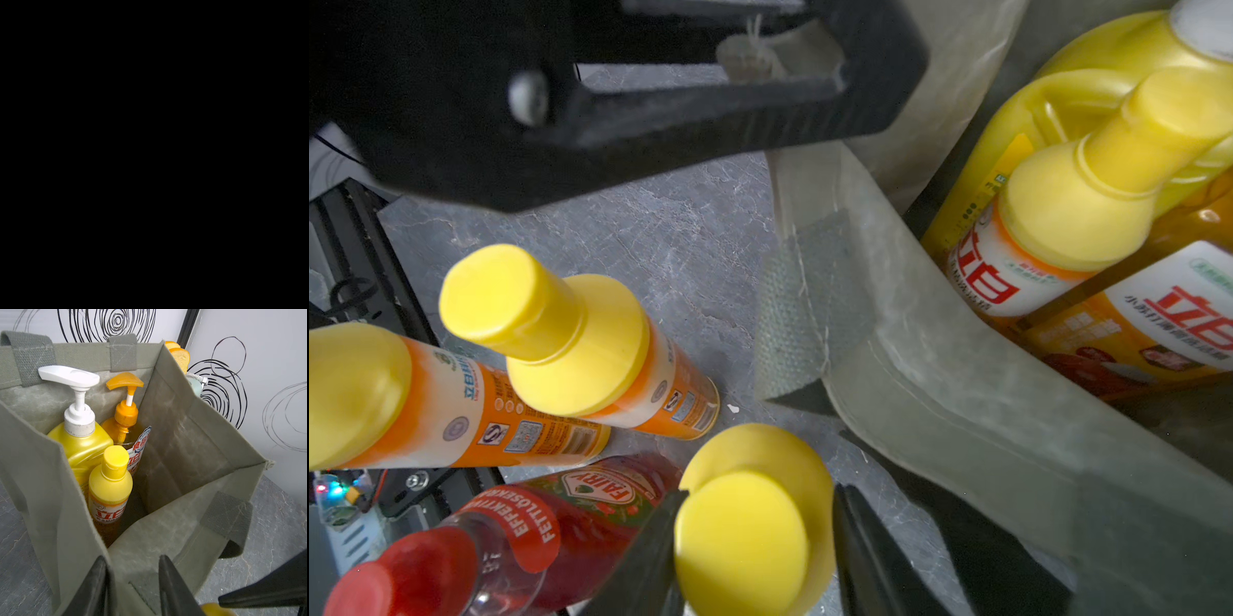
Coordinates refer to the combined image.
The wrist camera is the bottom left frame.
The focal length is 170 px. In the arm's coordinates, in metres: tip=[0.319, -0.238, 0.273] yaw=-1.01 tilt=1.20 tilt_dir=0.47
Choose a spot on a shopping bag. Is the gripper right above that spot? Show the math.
Shopping bag: pixel (194, 457)
Spot straight below the gripper: (98, 603)
Offset right in the image ~ 0.099 m
Offset up in the image ~ 0.137 m
Image right, in the arm's axes = (cos(yaw), sin(yaw)) = (cos(-1.01), sin(-1.01)) = (0.532, -0.847)
Image up, in the arm's axes = (-sin(yaw), cos(yaw)) = (0.847, 0.532)
Move = offset right * image right + offset up * image up = 0.099 * (0.532, -0.847) + 0.137 * (0.847, 0.532) = (0.169, -0.011) m
Goal = tip + move = (0.319, -0.238) + (0.169, -0.011) = (0.488, -0.249) m
Length of the move = sqrt(0.169**2 + (-0.011)**2) = 0.169 m
Lined up (within 0.02 m)? 0.169 >= 0.02, so no
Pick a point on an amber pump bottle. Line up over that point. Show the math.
Amber pump bottle: pixel (124, 420)
Spot straight below the gripper: (98, 603)
Offset right in the image ~ 0.002 m
Offset up in the image ~ 0.195 m
Image right, in the arm's axes = (cos(yaw), sin(yaw)) = (cos(-1.01), sin(-1.01)) = (0.532, -0.847)
Image up, in the arm's axes = (-sin(yaw), cos(yaw)) = (0.847, 0.532)
Move = offset right * image right + offset up * image up = 0.002 * (0.532, -0.847) + 0.195 * (0.847, 0.532) = (0.166, 0.102) m
Goal = tip + move = (0.319, -0.238) + (0.166, 0.102) = (0.485, -0.136) m
Length of the move = sqrt(0.166**2 + 0.102**2) = 0.195 m
Already lined up (within 0.02 m)? 0.195 >= 0.02, so no
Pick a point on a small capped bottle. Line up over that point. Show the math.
Small capped bottle: pixel (109, 484)
Spot straight below the gripper: (98, 603)
Offset right in the image ~ -0.012 m, after correcting for the viewing angle (in raw pixels, the point is right of the landing spot)
Offset up in the image ~ 0.087 m
Image right, in the arm's axes = (cos(yaw), sin(yaw)) = (cos(-1.01), sin(-1.01)) = (0.532, -0.847)
Image up, in the arm's axes = (-sin(yaw), cos(yaw)) = (0.847, 0.532)
Move = offset right * image right + offset up * image up = -0.012 * (0.532, -0.847) + 0.087 * (0.847, 0.532) = (0.067, 0.056) m
Goal = tip + move = (0.319, -0.238) + (0.067, 0.056) = (0.386, -0.182) m
Length of the move = sqrt(0.067**2 + 0.056**2) = 0.087 m
Already lined up (within 0.02 m)? 0.087 >= 0.02, so no
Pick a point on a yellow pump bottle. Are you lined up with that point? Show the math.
Yellow pump bottle: pixel (82, 441)
Spot straight below the gripper: (98, 603)
Offset right in the image ~ -0.050 m
Offset up in the image ~ 0.131 m
Image right, in the arm's axes = (cos(yaw), sin(yaw)) = (cos(-1.01), sin(-1.01)) = (0.532, -0.847)
Image up, in the arm's axes = (-sin(yaw), cos(yaw)) = (0.847, 0.532)
Move = offset right * image right + offset up * image up = -0.050 * (0.532, -0.847) + 0.131 * (0.847, 0.532) = (0.084, 0.112) m
Goal = tip + move = (0.319, -0.238) + (0.084, 0.112) = (0.403, -0.126) m
Length of the move = sqrt(0.084**2 + 0.112**2) = 0.140 m
Lined up (within 0.02 m)? 0.140 >= 0.02, so no
